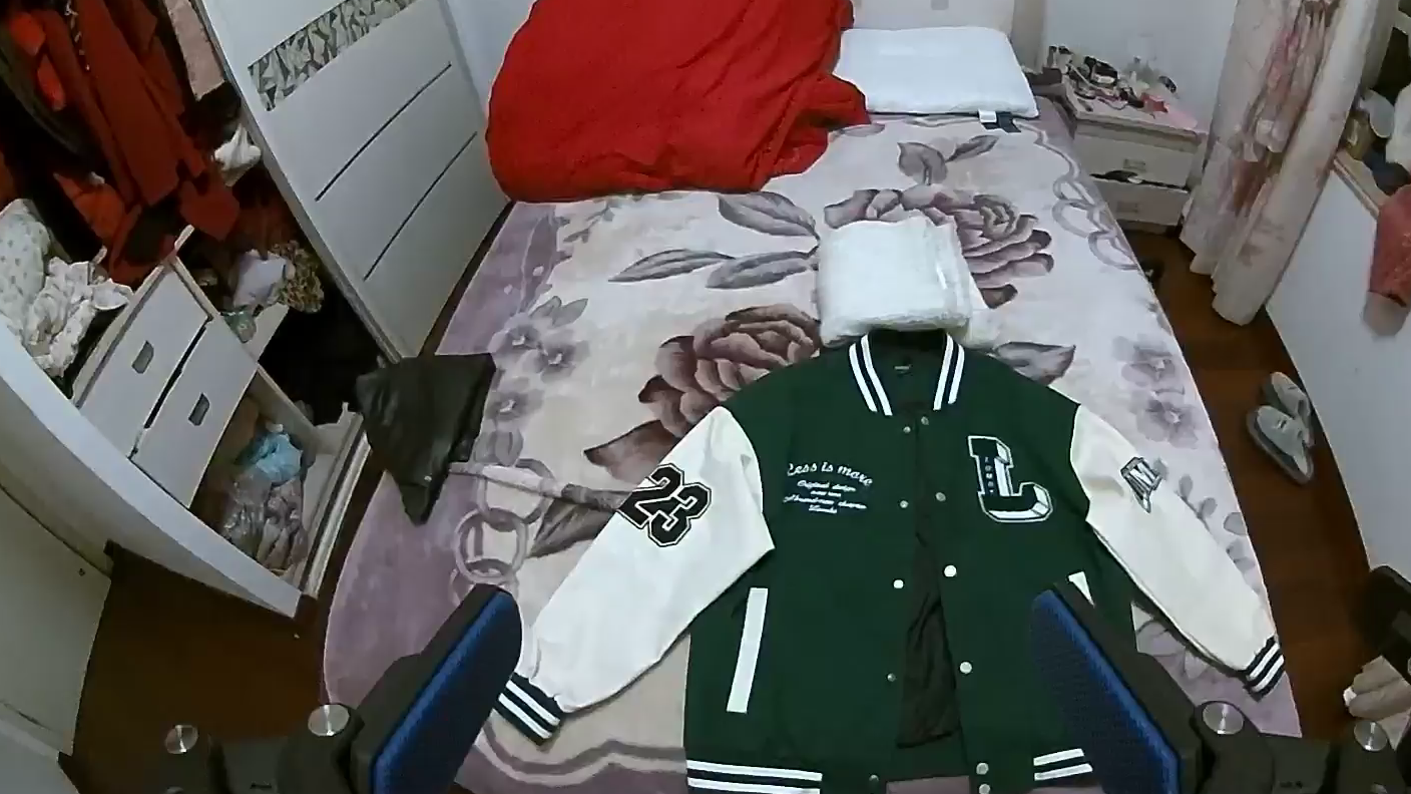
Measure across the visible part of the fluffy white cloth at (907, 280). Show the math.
Actual size ≈ 23.8 cm
Edge pixels: (818, 278), (974, 282)
Size in pixels = √((974 - 818)² + (282 - 278)²) = 156 px
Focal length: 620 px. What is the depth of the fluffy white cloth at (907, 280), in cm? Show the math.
Distance from the camera = focal length × actual size / size in pixels = 620 × 23.8 / 156 = 94.6 cm
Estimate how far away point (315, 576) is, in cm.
129.7
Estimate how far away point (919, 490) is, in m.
0.765
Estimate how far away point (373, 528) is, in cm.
81.1
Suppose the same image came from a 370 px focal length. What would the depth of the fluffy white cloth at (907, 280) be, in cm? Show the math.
Distance from the camera = focal length × actual size / size in pixels = 370 × 23.8 / 156 = 56.4 cm
